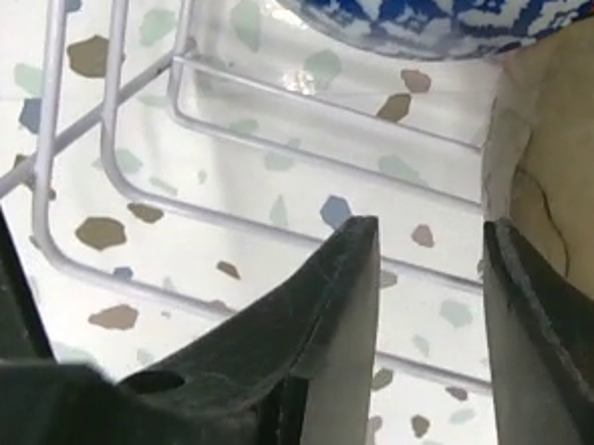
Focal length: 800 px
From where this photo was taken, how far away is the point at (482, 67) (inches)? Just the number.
9.5
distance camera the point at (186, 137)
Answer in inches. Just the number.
10.9
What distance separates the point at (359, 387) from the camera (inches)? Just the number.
4.6
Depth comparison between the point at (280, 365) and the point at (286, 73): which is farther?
point at (286, 73)
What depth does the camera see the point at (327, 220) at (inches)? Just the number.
11.3
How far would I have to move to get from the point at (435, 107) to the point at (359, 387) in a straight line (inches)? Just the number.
6.0
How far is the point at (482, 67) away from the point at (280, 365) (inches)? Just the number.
7.1
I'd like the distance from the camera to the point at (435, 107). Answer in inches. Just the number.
9.9
